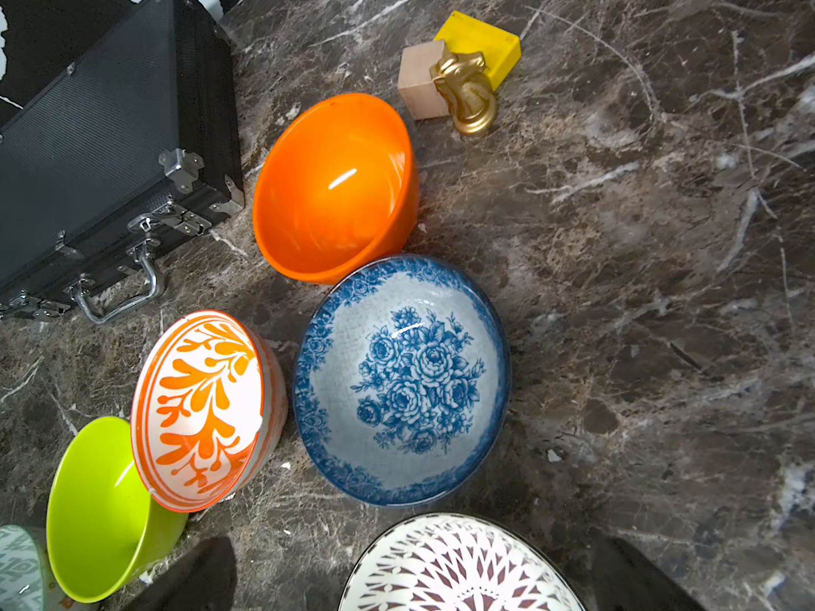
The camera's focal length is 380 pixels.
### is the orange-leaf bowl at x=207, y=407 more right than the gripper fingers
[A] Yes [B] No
[B] No

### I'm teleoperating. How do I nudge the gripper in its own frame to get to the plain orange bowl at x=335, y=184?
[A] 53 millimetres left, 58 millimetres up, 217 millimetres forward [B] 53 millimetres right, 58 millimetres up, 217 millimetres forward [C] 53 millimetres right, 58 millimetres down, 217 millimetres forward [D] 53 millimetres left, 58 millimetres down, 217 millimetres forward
[A] 53 millimetres left, 58 millimetres up, 217 millimetres forward

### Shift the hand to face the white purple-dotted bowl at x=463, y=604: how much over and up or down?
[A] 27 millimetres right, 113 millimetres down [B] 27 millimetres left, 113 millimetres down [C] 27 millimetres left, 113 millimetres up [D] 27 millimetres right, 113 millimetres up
[A] 27 millimetres right, 113 millimetres down

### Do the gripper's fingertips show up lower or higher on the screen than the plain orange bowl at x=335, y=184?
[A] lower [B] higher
[A] lower

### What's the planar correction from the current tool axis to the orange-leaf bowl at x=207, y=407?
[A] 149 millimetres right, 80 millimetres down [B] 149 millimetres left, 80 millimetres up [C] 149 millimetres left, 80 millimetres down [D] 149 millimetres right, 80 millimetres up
[C] 149 millimetres left, 80 millimetres down

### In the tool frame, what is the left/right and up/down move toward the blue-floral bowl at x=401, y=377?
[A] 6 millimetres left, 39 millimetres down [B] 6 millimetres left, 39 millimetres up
[A] 6 millimetres left, 39 millimetres down

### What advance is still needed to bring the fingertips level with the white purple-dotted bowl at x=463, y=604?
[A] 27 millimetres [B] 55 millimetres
[B] 55 millimetres

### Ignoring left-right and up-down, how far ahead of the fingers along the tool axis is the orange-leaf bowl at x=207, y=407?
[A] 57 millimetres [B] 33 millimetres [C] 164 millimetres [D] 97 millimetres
[C] 164 millimetres

